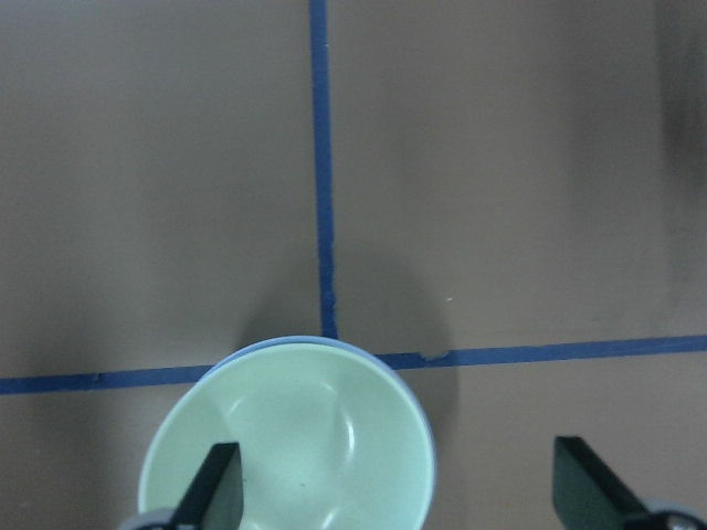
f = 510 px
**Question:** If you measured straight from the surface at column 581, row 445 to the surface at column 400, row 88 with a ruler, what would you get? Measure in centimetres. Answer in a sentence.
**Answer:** The straight-line distance between the surface at column 581, row 445 and the surface at column 400, row 88 is 22.3 centimetres.

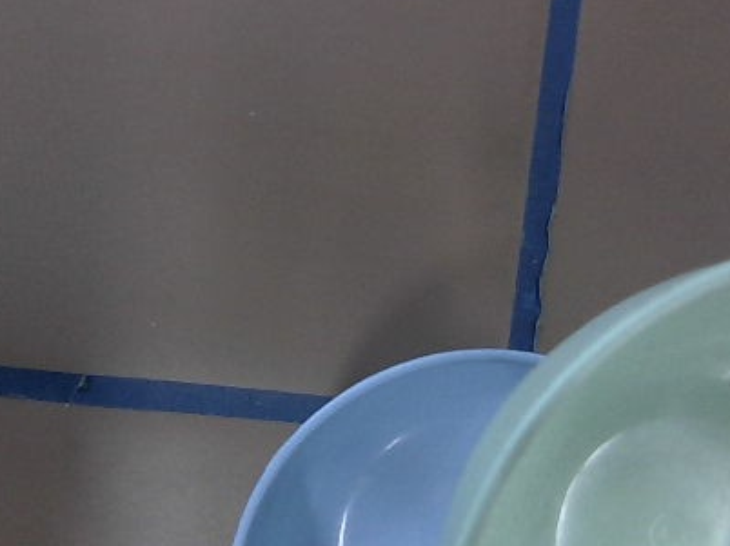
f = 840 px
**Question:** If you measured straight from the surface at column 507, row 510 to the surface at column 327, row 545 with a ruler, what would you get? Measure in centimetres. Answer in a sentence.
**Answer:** The straight-line distance between the surface at column 507, row 510 and the surface at column 327, row 545 is 10.1 centimetres.

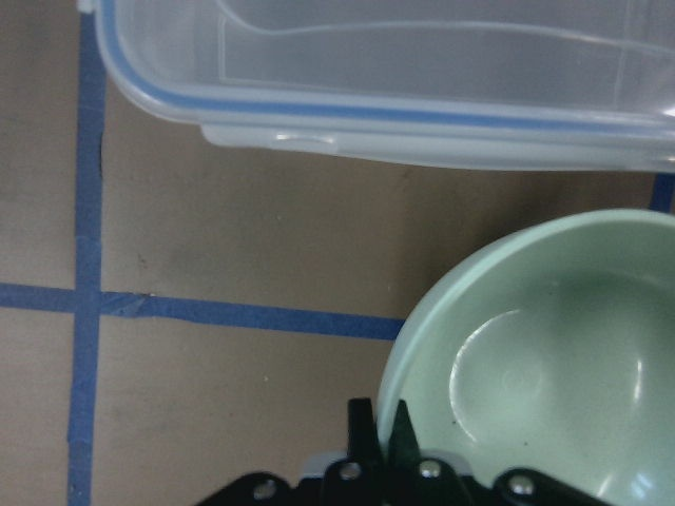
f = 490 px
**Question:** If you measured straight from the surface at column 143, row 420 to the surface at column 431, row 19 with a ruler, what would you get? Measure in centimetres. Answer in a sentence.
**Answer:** The straight-line distance between the surface at column 143, row 420 and the surface at column 431, row 19 is 20.3 centimetres.

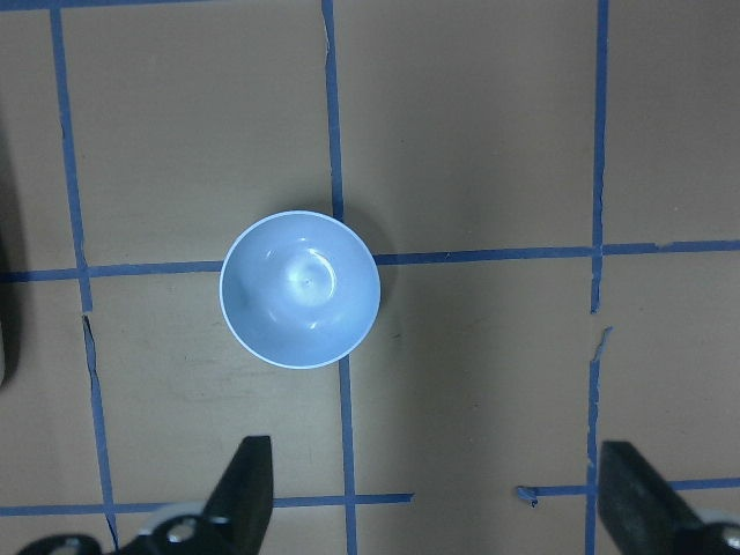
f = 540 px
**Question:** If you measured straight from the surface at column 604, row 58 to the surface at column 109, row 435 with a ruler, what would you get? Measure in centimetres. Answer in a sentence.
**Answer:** The straight-line distance between the surface at column 604, row 58 and the surface at column 109, row 435 is 58.4 centimetres.

